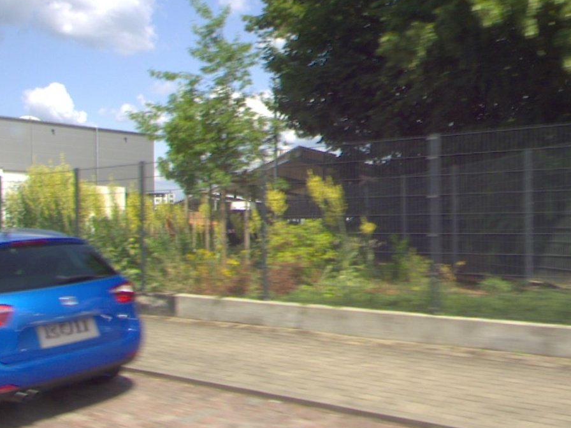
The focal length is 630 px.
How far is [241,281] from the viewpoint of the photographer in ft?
32.3

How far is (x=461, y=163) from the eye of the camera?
1450 centimetres

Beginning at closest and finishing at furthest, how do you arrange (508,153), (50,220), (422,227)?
(508,153) → (50,220) → (422,227)

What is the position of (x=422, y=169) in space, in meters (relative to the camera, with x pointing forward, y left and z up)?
(16.46, -3.67, 1.17)

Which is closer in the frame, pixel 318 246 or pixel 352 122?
pixel 318 246

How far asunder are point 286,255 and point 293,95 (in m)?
9.46

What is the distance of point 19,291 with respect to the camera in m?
5.10

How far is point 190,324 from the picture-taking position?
28.5 ft

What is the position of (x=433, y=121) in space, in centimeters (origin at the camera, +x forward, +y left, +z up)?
(1732, -418, 254)

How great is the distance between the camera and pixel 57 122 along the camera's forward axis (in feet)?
208

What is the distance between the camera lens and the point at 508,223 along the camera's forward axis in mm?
10915

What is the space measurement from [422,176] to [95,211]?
8133mm

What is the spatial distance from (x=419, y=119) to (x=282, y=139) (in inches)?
213

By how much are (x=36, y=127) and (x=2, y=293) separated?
6125 centimetres

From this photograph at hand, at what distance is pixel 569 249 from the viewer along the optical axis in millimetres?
9875

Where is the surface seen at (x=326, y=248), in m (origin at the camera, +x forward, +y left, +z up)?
(11.22, -0.75, -0.60)

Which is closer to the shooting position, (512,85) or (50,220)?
(512,85)

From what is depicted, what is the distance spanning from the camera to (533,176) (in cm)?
1031

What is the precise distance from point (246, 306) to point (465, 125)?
8204 mm

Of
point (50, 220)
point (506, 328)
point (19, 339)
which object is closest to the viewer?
point (19, 339)

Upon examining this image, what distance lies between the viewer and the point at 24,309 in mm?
5030

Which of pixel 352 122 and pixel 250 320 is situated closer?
pixel 250 320

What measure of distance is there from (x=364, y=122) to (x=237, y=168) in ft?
18.2
